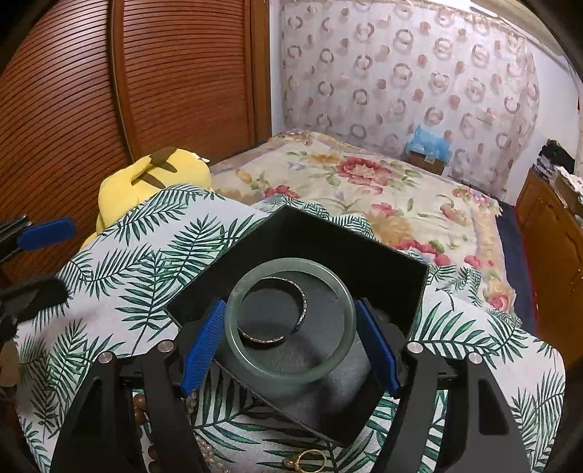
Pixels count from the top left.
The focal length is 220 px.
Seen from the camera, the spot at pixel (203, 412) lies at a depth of 117 millimeters.
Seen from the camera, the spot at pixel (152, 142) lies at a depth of 681 millimeters.
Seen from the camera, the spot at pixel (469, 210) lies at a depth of 782 millimeters.
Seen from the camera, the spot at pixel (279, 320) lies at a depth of 169 millimeters.
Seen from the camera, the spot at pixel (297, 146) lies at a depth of 1103 millimeters.
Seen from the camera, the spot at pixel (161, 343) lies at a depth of 70 millimeters.
